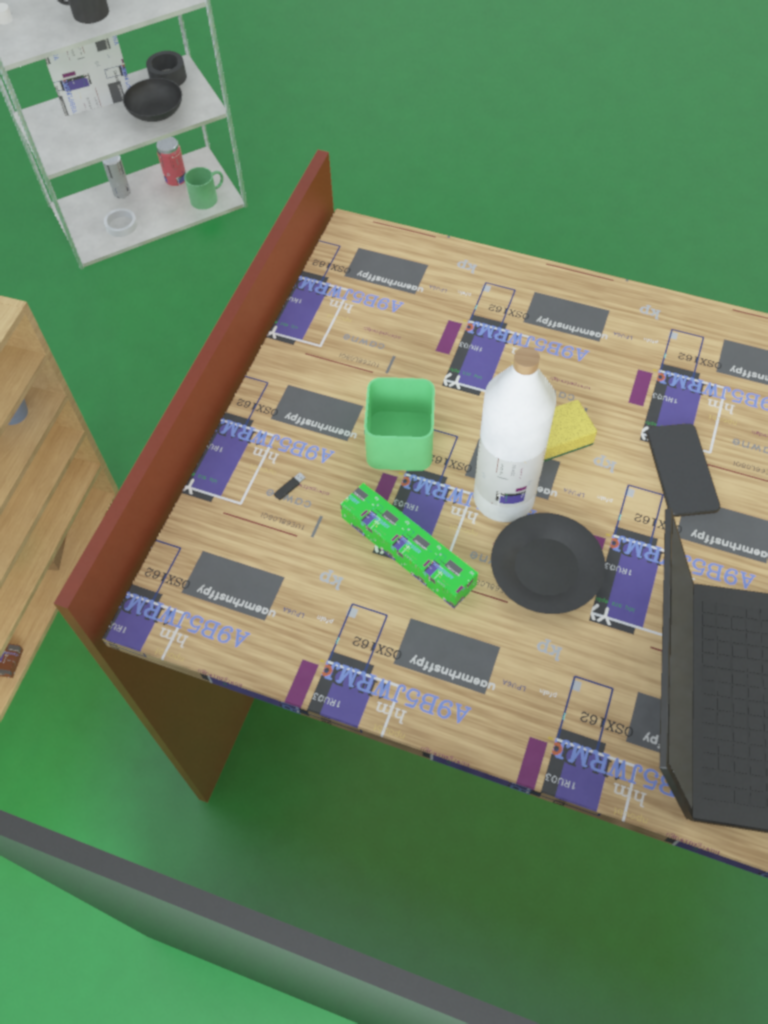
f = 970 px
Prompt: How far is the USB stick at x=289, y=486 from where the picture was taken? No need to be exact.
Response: 1.4 metres

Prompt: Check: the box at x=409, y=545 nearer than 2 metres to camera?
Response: yes

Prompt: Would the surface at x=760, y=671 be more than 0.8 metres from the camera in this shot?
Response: yes

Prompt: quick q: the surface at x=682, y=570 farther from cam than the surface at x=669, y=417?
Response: no

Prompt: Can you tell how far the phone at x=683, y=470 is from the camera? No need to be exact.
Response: 1.4 metres

